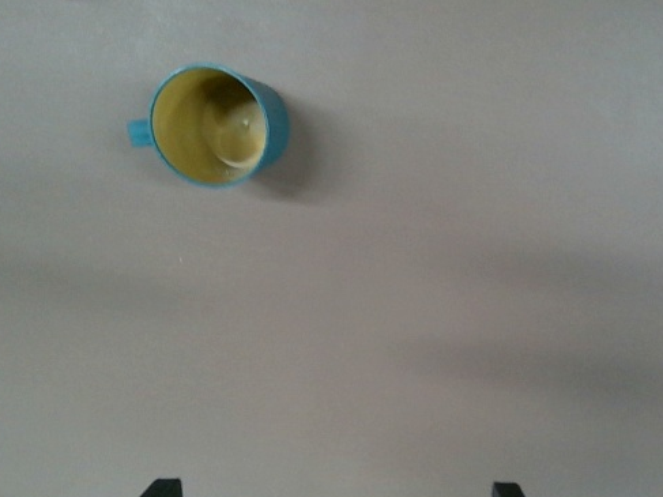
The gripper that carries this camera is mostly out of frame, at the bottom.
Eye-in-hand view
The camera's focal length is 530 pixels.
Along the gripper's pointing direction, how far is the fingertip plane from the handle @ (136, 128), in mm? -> ~227 mm
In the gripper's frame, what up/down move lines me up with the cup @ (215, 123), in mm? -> up: 177 mm
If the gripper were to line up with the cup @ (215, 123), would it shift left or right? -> left
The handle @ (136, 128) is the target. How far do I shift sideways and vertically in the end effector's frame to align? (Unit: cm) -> left: 15.7 cm; up: 15.7 cm
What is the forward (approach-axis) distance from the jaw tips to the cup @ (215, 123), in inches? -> ~11.9 in
